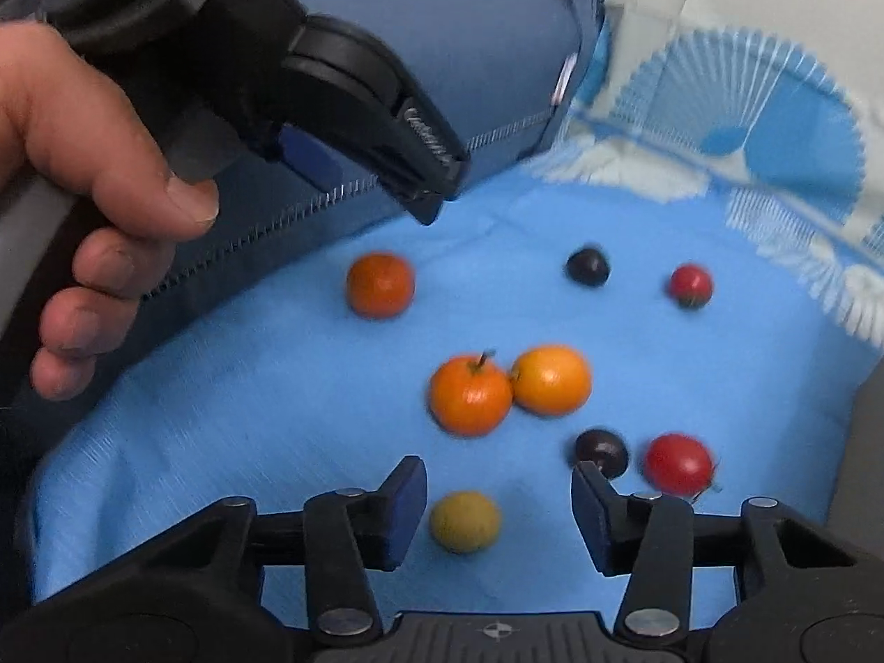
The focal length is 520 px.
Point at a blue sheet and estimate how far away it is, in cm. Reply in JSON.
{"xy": [226, 411], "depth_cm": 22.7}
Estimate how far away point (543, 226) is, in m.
0.388
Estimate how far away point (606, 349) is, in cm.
30.7
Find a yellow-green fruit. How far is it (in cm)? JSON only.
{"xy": [465, 521], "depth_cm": 19.5}
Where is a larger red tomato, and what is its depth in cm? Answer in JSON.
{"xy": [680, 463], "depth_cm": 23.0}
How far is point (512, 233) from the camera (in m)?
0.379
